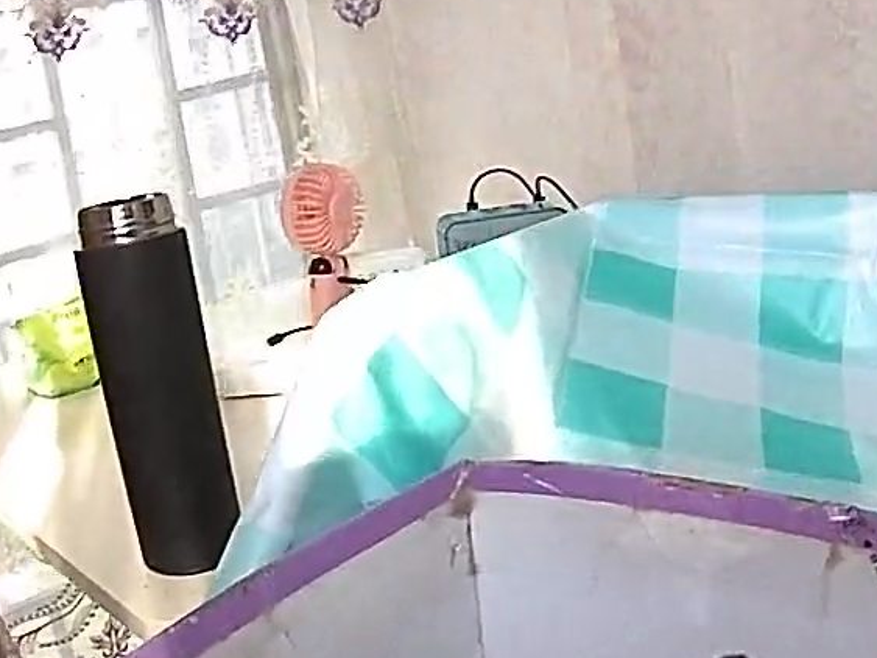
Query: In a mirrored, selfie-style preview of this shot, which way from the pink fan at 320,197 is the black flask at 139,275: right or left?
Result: Right
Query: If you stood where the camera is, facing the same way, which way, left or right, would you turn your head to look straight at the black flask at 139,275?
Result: Left
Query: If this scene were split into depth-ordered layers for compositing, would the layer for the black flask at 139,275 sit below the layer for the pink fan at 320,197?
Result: No
